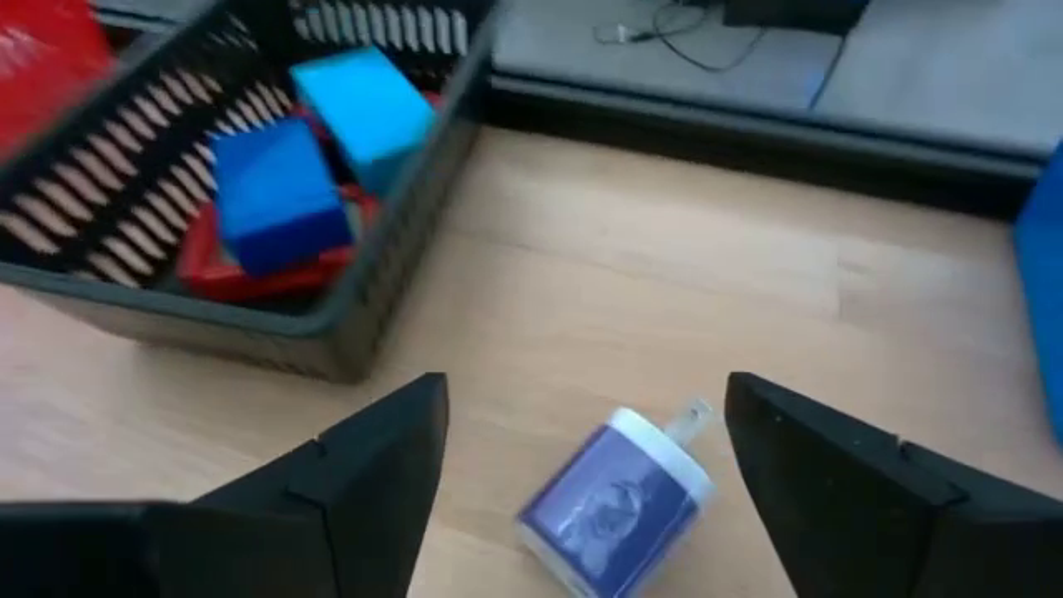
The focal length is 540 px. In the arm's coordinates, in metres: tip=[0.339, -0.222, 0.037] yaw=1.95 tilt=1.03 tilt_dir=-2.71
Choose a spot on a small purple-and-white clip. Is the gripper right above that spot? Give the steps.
Small purple-and-white clip: pixel (618, 499)
Where the gripper would land: (586, 430)
Gap right in the picture ≈ 0.006 m
Gap up in the picture ≈ -0.017 m
Picture right, in the arm's axes = (cos(yaw), sin(yaw)) = (cos(1.95), sin(1.95)) = (-0.370, 0.929)
Picture up, in the arm's axes = (-sin(yaw), cos(yaw)) = (-0.929, -0.370)
Move = gap right × picture right + gap up × picture up = 0.006 × (-0.370, 0.929) + (-0.017) × (-0.929, -0.370) = (0.014, 0.012) m
New position = tip + move = (0.339, -0.222) + (0.014, 0.012) = (0.353, -0.210) m
Distance to move = √(0.014² + 0.012²) = 0.018 m
Lined up (within 0.02 m)? 0.018 < 0.02, so yes
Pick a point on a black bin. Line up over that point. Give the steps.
Black bin: pixel (352, 319)
Where the gripper would land: (586, 430)
Gap right in the picture ≈ -0.051 m
Gap up in the picture ≈ 0.018 m
Picture right, in the arm's axes = (cos(yaw), sin(yaw)) = (cos(1.95), sin(1.95)) = (-0.370, 0.929)
Picture up, in the arm's axes = (-sin(yaw), cos(yaw)) = (-0.929, -0.370)
Move = gap right × picture right + gap up × picture up = -0.051 × (-0.370, 0.929) + 0.018 × (-0.929, -0.370) = (0.002, -0.054) m
New position = tip + move = (0.339, -0.222) + (0.002, -0.054) = (0.341, -0.276) m
Distance to move = √(0.002² + (-0.054)²) = 0.054 m
Lined up already (within 0.02 m)? 0.054 ≥ 0.02, so no
